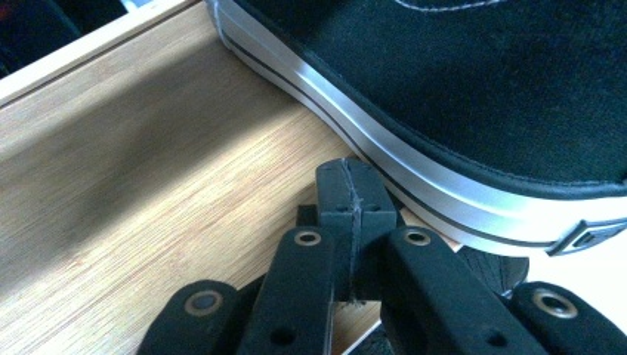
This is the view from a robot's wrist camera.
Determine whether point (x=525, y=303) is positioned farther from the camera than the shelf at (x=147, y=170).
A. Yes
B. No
B

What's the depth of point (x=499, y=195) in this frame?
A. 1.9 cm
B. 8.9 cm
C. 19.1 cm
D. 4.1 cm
B

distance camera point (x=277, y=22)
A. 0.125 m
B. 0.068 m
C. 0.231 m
A

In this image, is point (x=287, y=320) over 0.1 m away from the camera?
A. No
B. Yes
A

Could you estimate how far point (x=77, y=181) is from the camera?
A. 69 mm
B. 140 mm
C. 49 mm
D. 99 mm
B

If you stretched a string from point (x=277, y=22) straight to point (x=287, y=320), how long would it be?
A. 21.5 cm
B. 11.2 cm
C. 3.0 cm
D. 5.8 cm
B

